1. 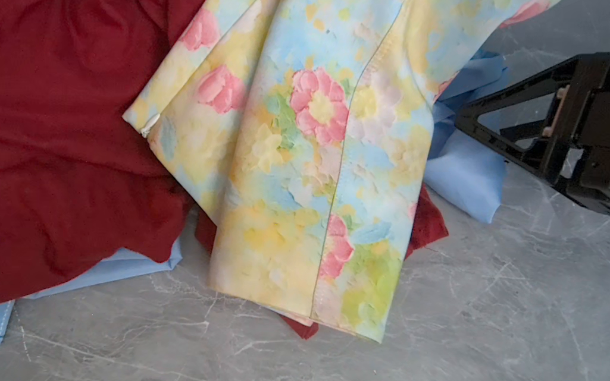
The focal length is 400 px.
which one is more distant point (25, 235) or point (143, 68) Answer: Point (143, 68) is further away.
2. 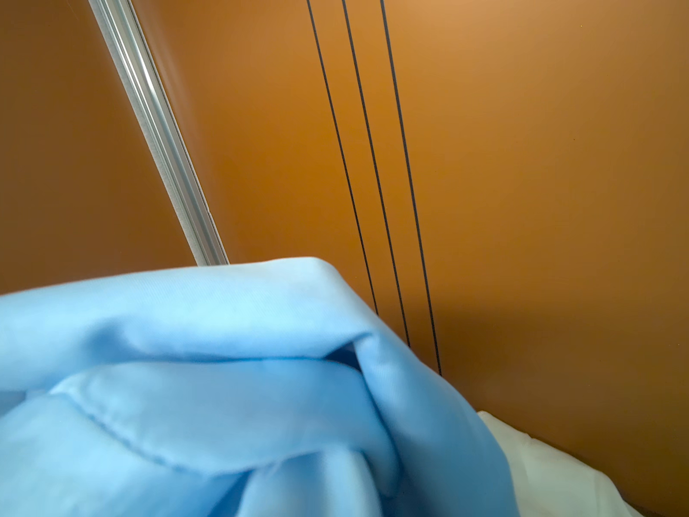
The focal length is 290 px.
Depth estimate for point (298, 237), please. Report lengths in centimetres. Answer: That's 41.7 centimeters.
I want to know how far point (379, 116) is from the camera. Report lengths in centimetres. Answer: About 28.0 centimeters from the camera.
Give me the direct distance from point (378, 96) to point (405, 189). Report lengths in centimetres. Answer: 8.7 centimeters or so.
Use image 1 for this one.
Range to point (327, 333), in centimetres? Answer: Approximately 29.1 centimeters.
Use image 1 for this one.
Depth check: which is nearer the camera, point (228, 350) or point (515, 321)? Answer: Going with point (228, 350).
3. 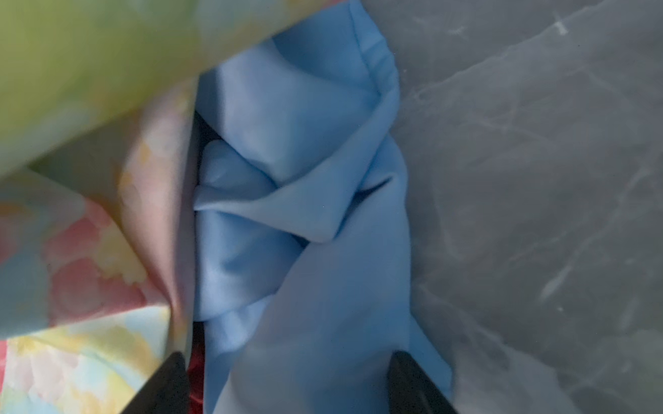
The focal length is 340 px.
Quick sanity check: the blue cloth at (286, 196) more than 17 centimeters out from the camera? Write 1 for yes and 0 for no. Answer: 0
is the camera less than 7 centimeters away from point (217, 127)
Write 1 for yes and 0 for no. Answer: 0
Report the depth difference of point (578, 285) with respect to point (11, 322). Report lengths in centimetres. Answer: Point (578, 285) is farther by 3.6 centimeters.
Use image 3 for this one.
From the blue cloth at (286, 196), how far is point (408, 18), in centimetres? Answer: Somewhere around 8.3 centimeters.
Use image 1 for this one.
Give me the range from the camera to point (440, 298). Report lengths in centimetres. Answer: That's 32.0 centimeters.
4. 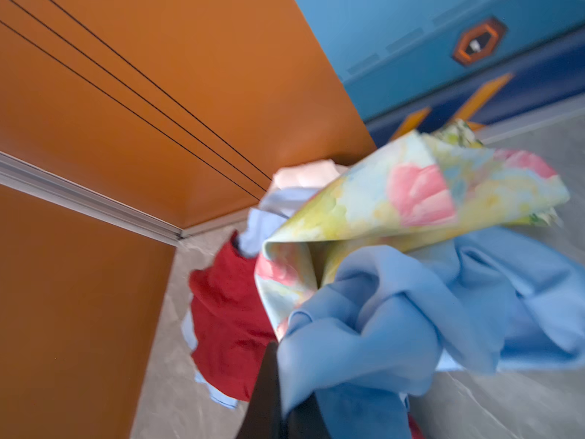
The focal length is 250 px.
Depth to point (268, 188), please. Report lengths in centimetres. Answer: Approximately 52.3 centimeters.
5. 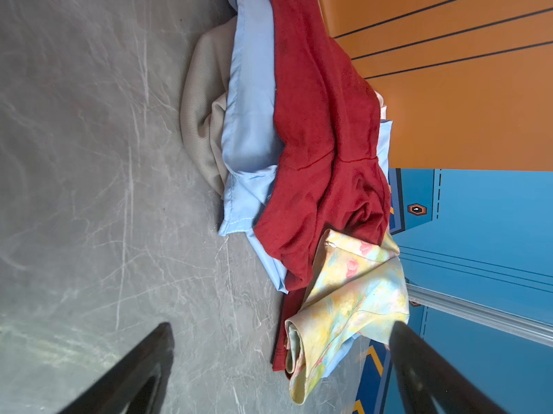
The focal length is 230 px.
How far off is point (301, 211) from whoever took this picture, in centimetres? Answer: It's 24.2 centimeters away.
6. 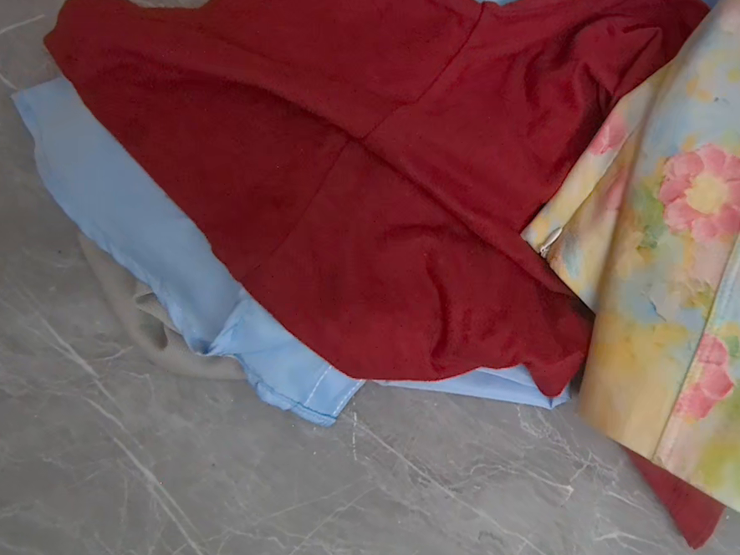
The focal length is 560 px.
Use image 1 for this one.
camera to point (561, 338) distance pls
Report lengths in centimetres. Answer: The depth is 33.0 centimeters.
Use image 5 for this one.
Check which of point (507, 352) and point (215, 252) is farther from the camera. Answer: The more distant is point (507, 352).
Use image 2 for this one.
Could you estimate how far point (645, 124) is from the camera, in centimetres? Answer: Roughly 19.2 centimeters.
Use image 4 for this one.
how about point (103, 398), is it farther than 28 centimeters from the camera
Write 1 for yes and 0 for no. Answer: 1
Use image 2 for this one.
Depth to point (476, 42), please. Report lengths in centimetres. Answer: It's about 21.8 centimeters away.
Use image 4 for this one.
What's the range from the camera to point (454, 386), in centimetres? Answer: 26.2 centimeters from the camera.
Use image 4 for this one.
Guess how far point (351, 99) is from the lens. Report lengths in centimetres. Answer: Somewhere near 32.7 centimeters.
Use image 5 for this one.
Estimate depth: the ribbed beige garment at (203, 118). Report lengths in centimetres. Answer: The camera is 18.3 centimeters from the ribbed beige garment at (203, 118).
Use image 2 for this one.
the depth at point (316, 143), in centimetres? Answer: Estimated at 33.3 centimeters.
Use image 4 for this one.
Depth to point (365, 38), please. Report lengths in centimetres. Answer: It's roughly 26.1 centimeters from the lens.
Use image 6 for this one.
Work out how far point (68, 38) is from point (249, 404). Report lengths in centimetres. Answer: roughly 19.6 centimeters
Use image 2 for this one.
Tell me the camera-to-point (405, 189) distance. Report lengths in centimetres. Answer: Close to 29.7 centimeters.
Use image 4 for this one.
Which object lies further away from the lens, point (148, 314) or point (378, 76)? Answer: Point (148, 314) is farther.
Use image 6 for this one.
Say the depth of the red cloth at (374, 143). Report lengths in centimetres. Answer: I'd say 27.8 centimeters.
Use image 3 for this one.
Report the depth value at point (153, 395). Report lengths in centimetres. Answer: Maybe 7.5 centimeters.
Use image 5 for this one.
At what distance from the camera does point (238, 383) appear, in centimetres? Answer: It's roughly 27.4 centimeters from the lens.
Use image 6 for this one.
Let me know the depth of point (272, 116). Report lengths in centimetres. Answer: About 29.4 centimeters from the camera.
